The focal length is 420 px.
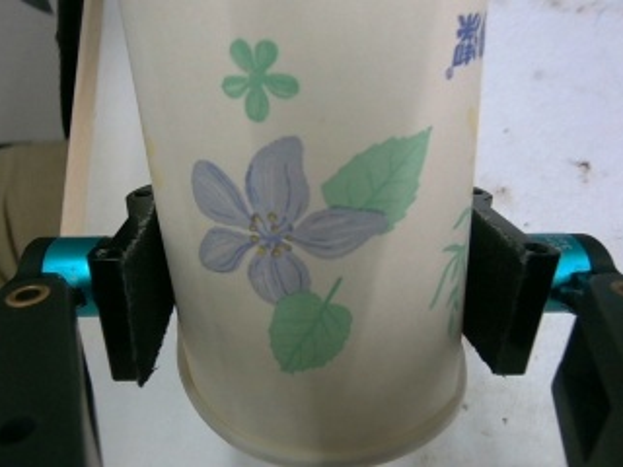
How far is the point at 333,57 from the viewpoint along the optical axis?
0.058 meters

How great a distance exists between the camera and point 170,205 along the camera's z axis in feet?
0.245

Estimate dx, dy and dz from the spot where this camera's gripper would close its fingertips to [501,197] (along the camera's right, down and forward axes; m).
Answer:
(0.099, -0.025, 0.113)

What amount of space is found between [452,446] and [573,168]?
15.8cm

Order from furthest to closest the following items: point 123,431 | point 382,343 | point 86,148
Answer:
1. point 86,148
2. point 123,431
3. point 382,343

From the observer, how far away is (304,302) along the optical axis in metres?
0.072

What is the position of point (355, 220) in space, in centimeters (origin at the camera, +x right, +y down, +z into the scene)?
(0.7, -0.2, 6.7)

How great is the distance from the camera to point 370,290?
7.2 centimetres

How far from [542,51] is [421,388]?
0.843ft

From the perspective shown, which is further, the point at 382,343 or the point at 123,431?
the point at 123,431

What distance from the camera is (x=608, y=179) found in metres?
0.238

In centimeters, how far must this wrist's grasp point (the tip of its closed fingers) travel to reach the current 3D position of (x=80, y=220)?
13.7

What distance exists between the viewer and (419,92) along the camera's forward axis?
0.063 metres

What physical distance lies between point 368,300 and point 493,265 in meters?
0.032

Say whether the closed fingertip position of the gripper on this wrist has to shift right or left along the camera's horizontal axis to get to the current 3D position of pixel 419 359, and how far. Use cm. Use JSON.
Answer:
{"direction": "right", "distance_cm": 2.2}

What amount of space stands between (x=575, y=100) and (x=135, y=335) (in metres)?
0.273

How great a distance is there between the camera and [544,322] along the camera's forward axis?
8.06 inches

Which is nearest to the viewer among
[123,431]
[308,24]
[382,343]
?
[308,24]

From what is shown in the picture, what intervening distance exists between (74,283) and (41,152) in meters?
0.294

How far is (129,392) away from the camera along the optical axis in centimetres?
17.0

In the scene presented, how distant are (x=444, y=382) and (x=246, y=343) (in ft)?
0.139

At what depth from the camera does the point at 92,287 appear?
0.075 metres

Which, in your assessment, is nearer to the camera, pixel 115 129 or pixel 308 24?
pixel 308 24

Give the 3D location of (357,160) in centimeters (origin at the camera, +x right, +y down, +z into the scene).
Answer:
(0.7, -1.1, 6.4)

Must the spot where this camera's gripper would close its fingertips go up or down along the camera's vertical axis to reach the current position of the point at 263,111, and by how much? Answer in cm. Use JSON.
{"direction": "up", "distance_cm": 2.4}

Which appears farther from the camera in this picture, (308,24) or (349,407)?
(349,407)

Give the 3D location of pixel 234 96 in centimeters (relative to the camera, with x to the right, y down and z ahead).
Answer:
(-1.1, -2.0, 6.0)
